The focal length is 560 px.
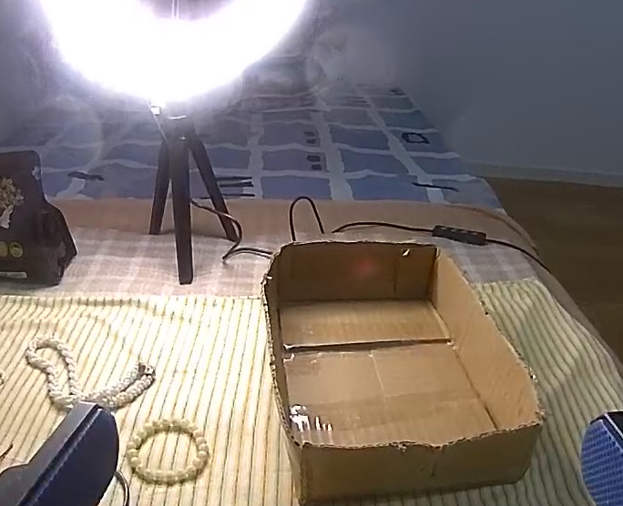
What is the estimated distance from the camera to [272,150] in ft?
3.518

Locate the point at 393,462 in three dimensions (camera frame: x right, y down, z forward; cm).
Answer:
(4.7, 12.6, 31.6)

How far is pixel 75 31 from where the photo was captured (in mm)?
511

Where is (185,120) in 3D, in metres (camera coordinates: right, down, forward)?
(-0.138, -0.143, 0.587)

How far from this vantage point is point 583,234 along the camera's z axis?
62.39 inches

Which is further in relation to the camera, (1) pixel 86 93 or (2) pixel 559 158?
(2) pixel 559 158

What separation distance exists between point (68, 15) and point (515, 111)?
1.714 metres

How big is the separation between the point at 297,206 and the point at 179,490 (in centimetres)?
49.4

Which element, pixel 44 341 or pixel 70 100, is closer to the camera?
pixel 44 341

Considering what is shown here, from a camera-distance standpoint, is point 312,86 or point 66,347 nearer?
point 66,347

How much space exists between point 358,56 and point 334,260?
1402mm

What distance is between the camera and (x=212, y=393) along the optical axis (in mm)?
436

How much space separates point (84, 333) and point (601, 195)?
1.949m

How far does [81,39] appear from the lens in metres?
0.517

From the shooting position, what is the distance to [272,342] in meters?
0.424

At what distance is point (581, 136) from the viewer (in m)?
1.918

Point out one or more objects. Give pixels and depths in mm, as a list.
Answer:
- box (405,368): 466 mm

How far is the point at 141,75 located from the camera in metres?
0.548
